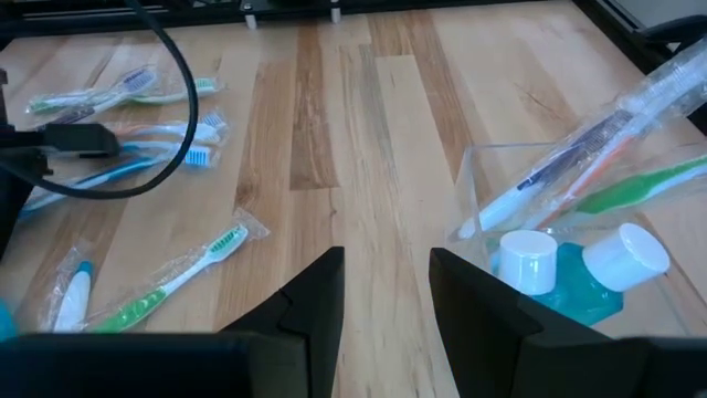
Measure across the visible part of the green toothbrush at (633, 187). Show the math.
True size ≈ 1.2 cm
Edge pixels: (630, 176), (639, 204)
Apparent size = √((639 - 630)² + (204 - 176)²) = 29 px
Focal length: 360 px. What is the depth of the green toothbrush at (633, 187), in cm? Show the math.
Distance from the camera = focal length × true size / apparent size = 360 × 1.2 / 29 = 14.9 cm
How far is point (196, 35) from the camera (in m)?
0.445
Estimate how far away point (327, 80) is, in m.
0.378
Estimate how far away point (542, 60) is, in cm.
38.6
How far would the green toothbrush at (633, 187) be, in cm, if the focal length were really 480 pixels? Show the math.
Distance from the camera = focal length × true size / apparent size = 480 × 1.2 / 29 = 19.9 cm
